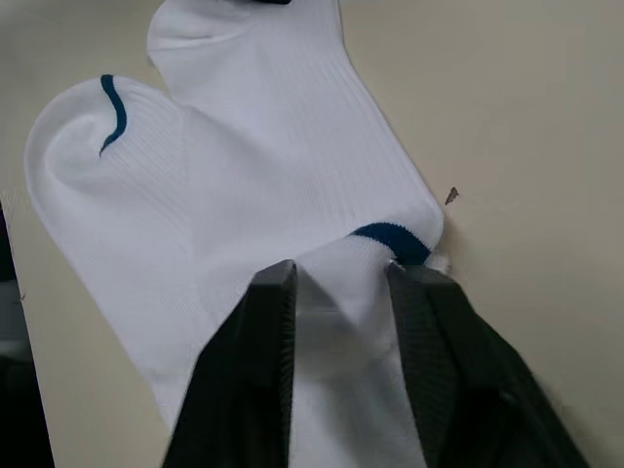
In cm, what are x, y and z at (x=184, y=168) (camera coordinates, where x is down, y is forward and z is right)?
(-2.5, 14.7, -4.8)

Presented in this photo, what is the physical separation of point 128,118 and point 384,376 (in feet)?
0.512

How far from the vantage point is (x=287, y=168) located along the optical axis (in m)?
0.132

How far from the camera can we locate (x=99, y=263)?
145 mm

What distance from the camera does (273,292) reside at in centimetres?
7.3

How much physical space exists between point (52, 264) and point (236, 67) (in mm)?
119

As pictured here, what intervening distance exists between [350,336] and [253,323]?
0.126ft

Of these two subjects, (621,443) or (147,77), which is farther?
(147,77)

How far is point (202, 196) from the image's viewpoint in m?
0.138

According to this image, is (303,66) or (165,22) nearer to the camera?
(303,66)

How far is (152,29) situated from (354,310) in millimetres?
183

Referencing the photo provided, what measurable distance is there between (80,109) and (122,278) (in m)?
0.107

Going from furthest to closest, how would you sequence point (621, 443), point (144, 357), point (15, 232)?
point (15, 232) > point (144, 357) > point (621, 443)

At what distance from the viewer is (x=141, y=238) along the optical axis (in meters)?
0.139

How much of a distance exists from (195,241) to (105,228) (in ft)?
0.132

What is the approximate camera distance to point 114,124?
17.9 centimetres

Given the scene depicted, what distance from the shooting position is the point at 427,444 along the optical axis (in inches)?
2.70

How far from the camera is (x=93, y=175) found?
0.524ft

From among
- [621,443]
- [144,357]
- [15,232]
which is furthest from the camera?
[15,232]

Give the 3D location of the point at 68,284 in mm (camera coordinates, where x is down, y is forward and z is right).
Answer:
(22, 162, -103)

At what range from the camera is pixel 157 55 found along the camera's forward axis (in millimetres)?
181

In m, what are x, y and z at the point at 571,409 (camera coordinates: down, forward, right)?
(0.045, 0.096, 0.067)

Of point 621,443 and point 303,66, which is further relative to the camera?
point 303,66
